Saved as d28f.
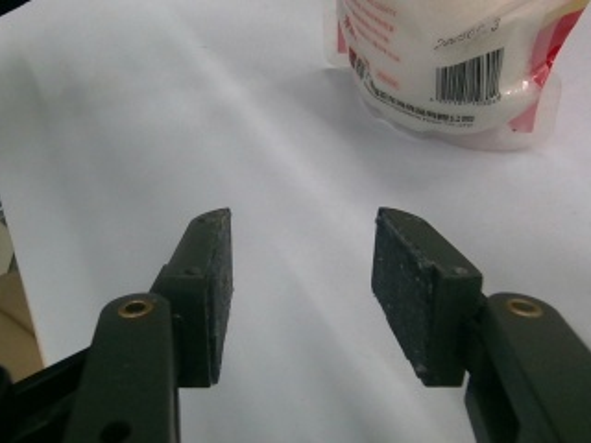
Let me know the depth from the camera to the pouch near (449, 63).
14.7 centimetres.
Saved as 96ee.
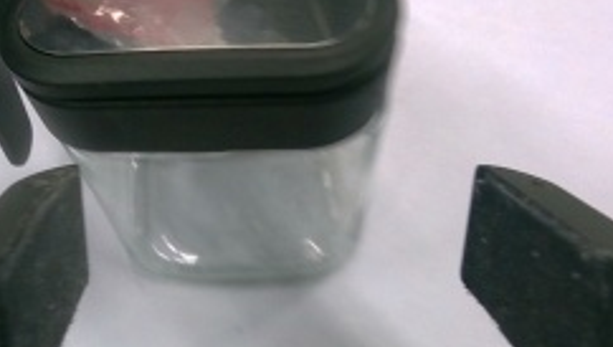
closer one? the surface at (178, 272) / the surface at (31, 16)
The surface at (31, 16).
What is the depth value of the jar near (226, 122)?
9.9 centimetres.
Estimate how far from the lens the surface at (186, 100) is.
9.5 centimetres.
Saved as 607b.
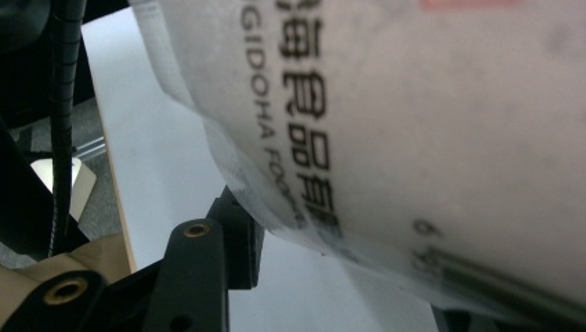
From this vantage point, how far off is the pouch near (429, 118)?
4.3 centimetres.
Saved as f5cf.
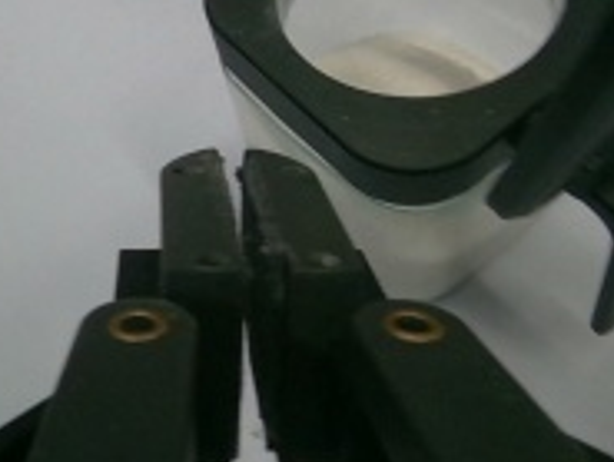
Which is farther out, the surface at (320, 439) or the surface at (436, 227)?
The surface at (436, 227).
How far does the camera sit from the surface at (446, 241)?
16.6 centimetres.
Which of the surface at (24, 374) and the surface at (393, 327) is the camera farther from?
The surface at (24, 374).
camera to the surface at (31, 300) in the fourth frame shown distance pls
21.5 centimetres.
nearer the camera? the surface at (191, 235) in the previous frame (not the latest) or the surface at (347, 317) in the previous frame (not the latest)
The surface at (191, 235) in the previous frame (not the latest).
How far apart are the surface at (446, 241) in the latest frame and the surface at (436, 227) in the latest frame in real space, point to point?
1.0 centimetres.
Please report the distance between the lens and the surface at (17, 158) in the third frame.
24.4 centimetres.
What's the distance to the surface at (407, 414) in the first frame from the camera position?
14.1 centimetres.
